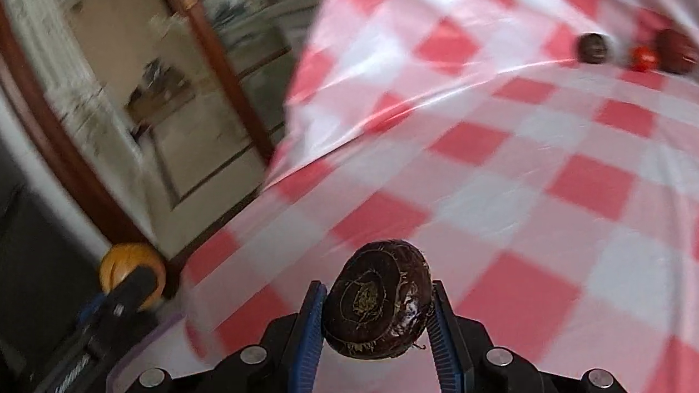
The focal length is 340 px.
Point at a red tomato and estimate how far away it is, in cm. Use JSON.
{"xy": [643, 60], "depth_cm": 28.1}
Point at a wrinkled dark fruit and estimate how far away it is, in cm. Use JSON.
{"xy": [377, 306], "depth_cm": 10.4}
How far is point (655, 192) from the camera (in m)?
0.18
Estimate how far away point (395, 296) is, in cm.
10.3
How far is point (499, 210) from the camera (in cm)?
21.8
